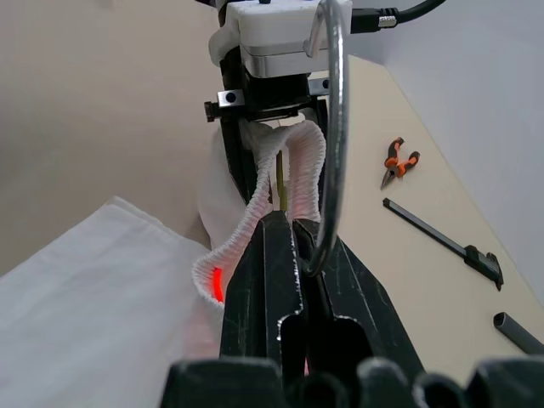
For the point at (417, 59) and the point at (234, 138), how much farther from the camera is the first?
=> 546mm
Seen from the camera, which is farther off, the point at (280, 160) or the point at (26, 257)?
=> The point at (26, 257)
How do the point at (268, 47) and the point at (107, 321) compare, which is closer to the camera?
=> The point at (268, 47)
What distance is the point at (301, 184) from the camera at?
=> 171mm
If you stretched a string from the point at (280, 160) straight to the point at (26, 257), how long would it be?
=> 201mm
